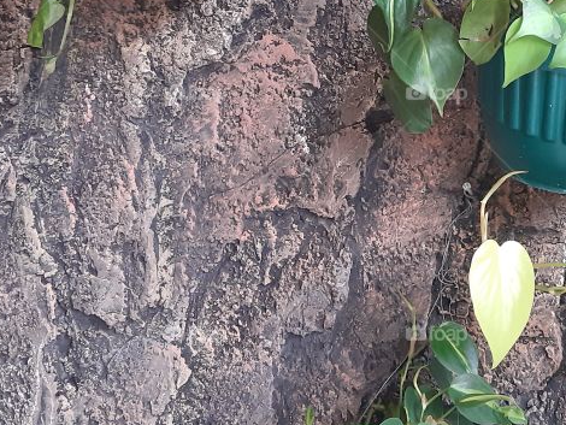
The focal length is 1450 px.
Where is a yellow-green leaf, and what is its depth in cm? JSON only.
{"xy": [501, 293], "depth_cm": 119.7}
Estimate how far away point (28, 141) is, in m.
1.44
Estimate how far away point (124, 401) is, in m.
1.46
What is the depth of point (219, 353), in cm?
146.8
